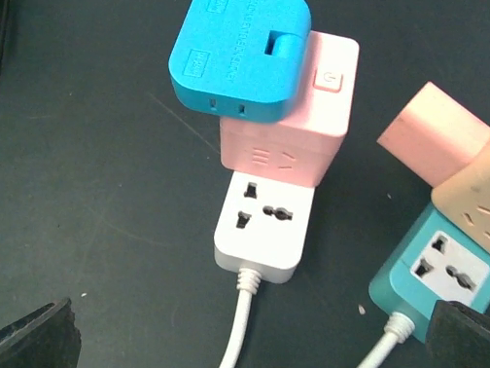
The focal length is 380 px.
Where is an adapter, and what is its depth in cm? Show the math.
Position in the image: (236, 59)
Edge pixels: (177, 38), (301, 63)
Size in the image = sqrt((301 - 177)^2 + (63 - 38)^2) = 126 px
Real size: about 5.5 cm
Distance = focal length * real size / size in the image = 380 * 5.5 / 126 = 16.6 cm
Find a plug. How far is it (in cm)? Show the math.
Position in the image: (260, 235)
Edge pixels: (252, 269), (272, 180)
Size in the image = sqrt((272 - 252)^2 + (269 - 180)^2) = 91 px
Real size: about 5.2 cm
Distance = focal length * real size / size in the image = 380 * 5.2 / 91 = 21.7 cm
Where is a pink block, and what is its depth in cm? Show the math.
Position in the image: (435, 135)
Edge pixels: (402, 109), (468, 163)
Size in the image = sqrt((468 - 402)^2 + (163 - 109)^2) = 85 px
Real size: about 4.2 cm
Distance = focal length * real size / size in the image = 380 * 4.2 / 85 = 18.8 cm
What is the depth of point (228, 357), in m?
0.201
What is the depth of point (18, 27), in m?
0.311
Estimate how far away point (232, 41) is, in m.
0.166
